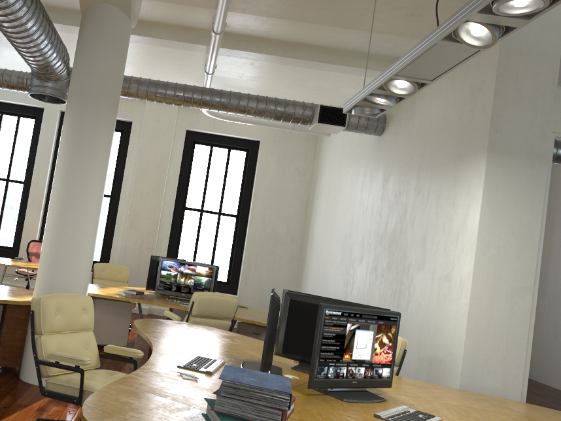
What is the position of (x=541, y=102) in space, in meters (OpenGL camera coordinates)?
(2.29, 0.97, -5.79)

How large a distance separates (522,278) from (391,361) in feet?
6.94

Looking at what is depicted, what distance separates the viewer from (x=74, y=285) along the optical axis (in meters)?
5.25

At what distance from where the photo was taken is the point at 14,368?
5.49 metres

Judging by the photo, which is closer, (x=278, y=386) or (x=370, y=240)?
(x=278, y=386)

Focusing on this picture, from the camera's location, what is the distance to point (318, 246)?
11093mm

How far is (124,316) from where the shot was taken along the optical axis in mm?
7414

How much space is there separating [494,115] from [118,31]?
3561 millimetres

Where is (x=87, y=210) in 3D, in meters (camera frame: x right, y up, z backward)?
(-1.82, 0.00, -5.32)

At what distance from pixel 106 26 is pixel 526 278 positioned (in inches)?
176

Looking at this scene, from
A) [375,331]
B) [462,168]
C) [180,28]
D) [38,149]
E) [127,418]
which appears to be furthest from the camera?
[38,149]

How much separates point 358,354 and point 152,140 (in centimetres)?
878

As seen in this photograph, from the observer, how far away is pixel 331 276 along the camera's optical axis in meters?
9.92

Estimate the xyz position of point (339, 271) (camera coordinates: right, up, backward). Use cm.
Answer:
(89, -96, -954)

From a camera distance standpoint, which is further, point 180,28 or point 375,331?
point 180,28

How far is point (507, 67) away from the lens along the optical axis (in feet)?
18.9

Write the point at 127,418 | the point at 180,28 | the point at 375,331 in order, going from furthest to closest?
the point at 180,28, the point at 375,331, the point at 127,418

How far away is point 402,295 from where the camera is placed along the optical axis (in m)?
6.98

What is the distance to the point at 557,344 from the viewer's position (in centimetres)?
1210

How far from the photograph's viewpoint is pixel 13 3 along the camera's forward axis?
4.80 m

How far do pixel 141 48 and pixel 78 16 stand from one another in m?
1.28

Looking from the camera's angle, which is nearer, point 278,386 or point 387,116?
point 278,386

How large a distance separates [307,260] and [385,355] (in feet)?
25.2
